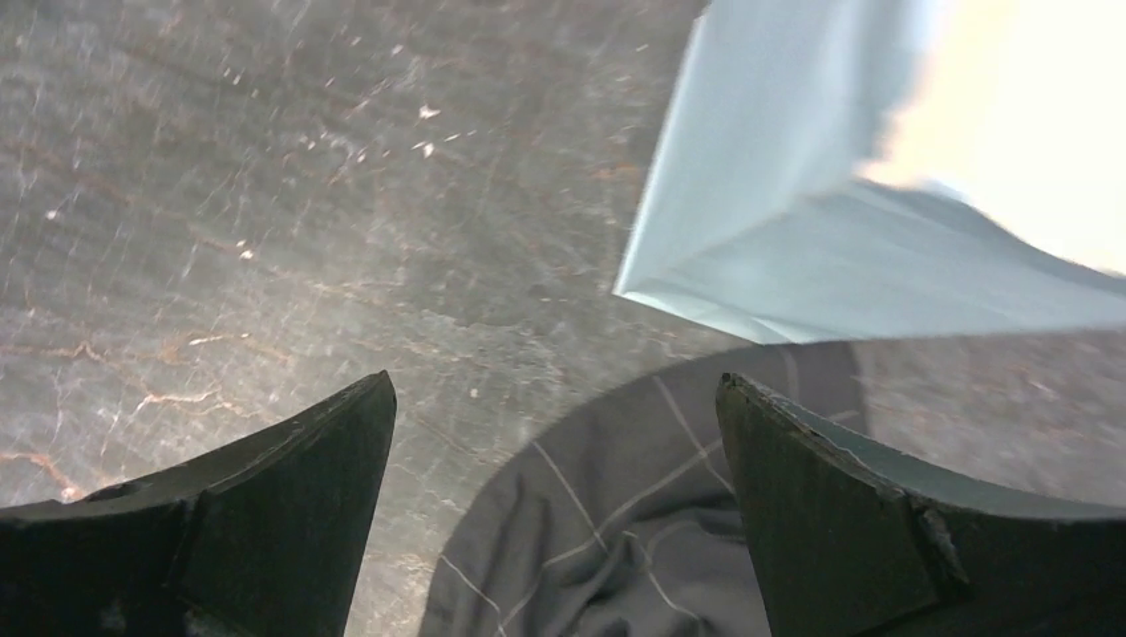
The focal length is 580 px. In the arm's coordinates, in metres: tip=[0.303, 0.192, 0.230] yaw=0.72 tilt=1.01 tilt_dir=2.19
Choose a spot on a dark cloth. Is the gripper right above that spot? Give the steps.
Dark cloth: pixel (596, 547)
Where the gripper would land: (504, 386)
Offset right in the image ≈ 0.059 m
Offset up in the image ≈ -0.101 m
Image right, in the arm's axes = (cos(yaw), sin(yaw)) = (cos(0.72), sin(0.72)) = (0.752, 0.659)
Image up, in the arm's axes = (-sin(yaw), cos(yaw)) = (-0.659, 0.752)
Move = offset right × image right + offset up × image up = 0.059 × (0.752, 0.659) + (-0.101) × (-0.659, 0.752) = (0.111, -0.037) m
Goal = tip + move = (0.303, 0.192) + (0.111, -0.037) = (0.414, 0.155) m
Distance to move = √(0.111² + (-0.037)²) = 0.117 m
Lined up (within 0.02 m)? 0.117 ≥ 0.02, so no
